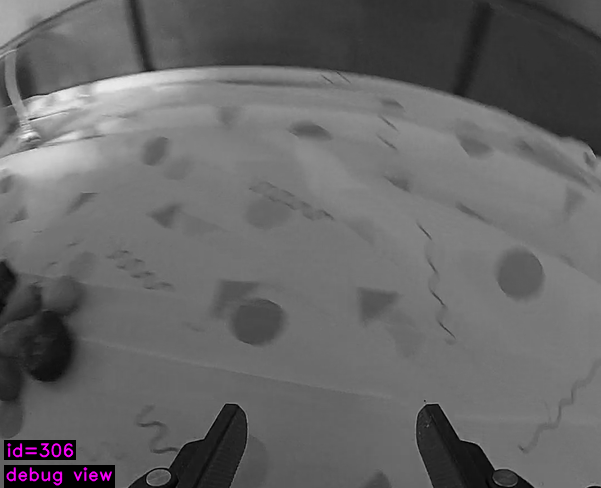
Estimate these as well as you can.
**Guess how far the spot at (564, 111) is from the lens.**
28.8 cm

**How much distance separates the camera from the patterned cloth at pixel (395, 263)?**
21.5 cm

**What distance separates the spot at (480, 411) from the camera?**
15.0 cm

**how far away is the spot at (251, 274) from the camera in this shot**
21.3 cm

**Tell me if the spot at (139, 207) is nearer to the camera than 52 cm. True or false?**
true

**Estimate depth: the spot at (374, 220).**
23.1 cm

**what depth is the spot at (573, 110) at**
28.2 cm

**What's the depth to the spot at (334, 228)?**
23.6 cm

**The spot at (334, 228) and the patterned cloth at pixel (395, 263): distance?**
4.8 cm

